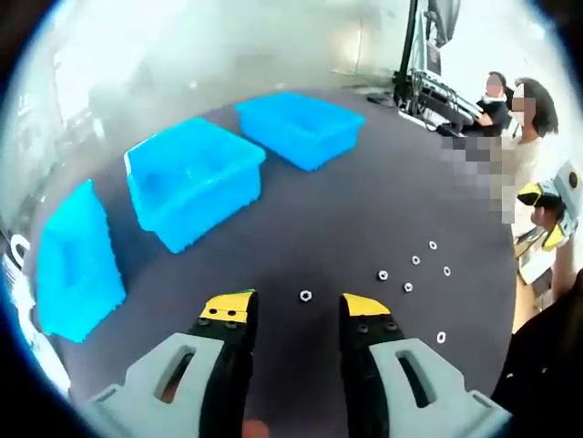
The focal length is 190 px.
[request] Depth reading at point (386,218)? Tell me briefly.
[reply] Estimated at 0.187 m.
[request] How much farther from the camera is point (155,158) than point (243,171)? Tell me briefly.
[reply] Depth difference is 0.048 m.
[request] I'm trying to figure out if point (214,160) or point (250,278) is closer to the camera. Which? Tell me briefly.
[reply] Point (250,278) is closer.
